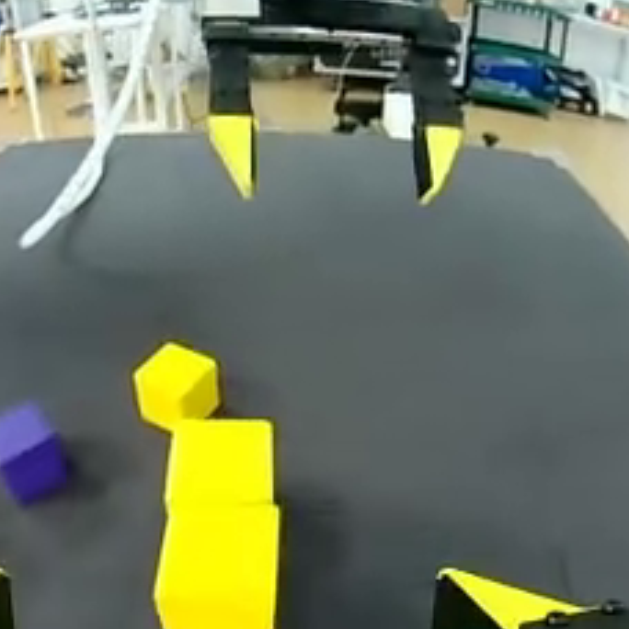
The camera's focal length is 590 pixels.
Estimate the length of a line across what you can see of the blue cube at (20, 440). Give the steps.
Physical size ≈ 4.5 cm
Edge pixels: (3, 411), (51, 492)
Size in the image = √((51 - 3)² + (492 - 411)²) = 94 px
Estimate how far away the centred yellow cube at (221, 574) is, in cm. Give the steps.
Physical size ≈ 3.0 cm
Edge pixels: (159, 572), (277, 577)
Size in the image = √((277 - 159)² + (577 - 572)²) = 118 px
Distance from the camera = focal length · physical size / size in the image = 590 · 3.0 / 118 = 15.0 cm
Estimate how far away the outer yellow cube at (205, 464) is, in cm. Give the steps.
Physical size ≈ 2.9 cm
Edge pixels: (169, 464), (271, 464)
Size in the image = 271 - 169 = 102 px
Distance from the camera = focal length · physical size / size in the image = 590 · 2.9 / 102 = 16.8 cm
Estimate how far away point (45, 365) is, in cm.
33.6
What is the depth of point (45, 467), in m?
0.26
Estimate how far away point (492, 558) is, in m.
0.23
